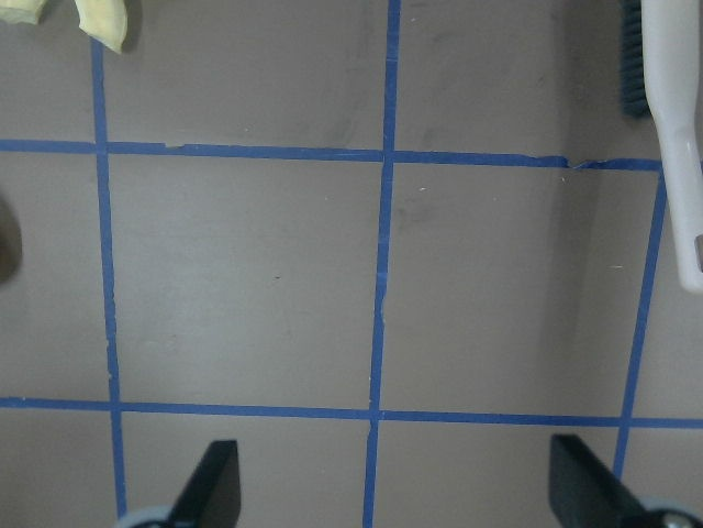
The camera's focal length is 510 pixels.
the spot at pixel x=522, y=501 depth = 0.499 m.
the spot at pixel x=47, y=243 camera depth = 0.451 m.
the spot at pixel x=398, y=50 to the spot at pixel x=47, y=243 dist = 0.349 m.
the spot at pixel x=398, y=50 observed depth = 0.417 m.
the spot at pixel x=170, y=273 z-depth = 0.456 m.
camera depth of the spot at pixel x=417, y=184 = 0.439 m.
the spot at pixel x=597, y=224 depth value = 0.445 m.
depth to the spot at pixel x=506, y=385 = 0.475 m.
